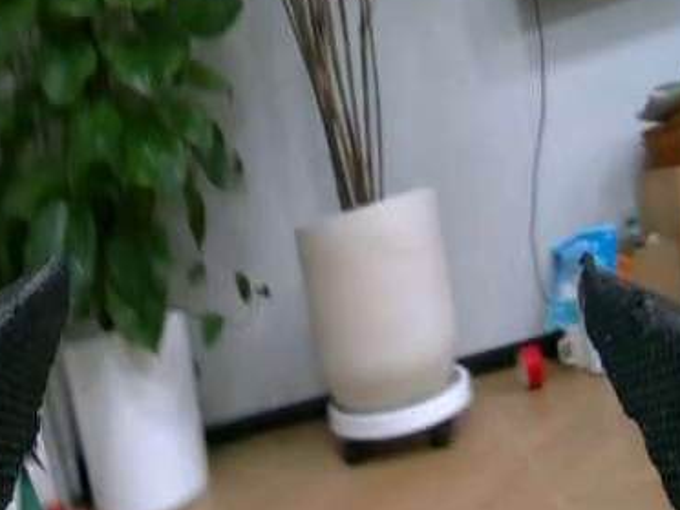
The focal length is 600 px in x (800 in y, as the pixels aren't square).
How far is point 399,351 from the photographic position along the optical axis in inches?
60.76

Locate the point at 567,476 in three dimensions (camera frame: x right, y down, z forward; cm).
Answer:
(46.9, 34.7, 130.0)

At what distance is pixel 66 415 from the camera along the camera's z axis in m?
1.888

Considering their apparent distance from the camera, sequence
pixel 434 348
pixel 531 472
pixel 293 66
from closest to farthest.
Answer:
pixel 531 472 < pixel 434 348 < pixel 293 66

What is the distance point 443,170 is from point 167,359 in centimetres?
102.7

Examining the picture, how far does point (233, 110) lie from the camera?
207.6 cm

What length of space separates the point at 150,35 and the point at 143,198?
0.344m

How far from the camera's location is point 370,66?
1783 mm

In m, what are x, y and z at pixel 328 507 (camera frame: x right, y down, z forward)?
(-0.033, 0.460, 1.440)

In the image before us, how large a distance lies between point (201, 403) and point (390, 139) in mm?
971

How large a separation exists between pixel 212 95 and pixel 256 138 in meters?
0.196

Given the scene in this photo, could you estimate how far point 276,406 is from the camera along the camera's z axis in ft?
6.929

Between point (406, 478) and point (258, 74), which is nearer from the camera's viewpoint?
point (406, 478)

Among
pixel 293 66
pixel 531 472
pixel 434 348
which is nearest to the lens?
pixel 531 472

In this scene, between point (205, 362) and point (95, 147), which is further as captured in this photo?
point (205, 362)

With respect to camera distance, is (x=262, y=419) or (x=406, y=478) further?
(x=262, y=419)

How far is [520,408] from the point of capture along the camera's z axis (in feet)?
5.618

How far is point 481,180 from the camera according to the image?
205.6cm

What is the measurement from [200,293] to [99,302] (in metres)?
0.525

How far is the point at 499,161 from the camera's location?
2.052m

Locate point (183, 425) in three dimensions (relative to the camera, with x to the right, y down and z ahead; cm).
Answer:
(-45.8, 37.1, 167.4)

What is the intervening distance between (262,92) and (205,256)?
1.584 feet

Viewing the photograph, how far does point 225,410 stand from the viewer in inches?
83.57
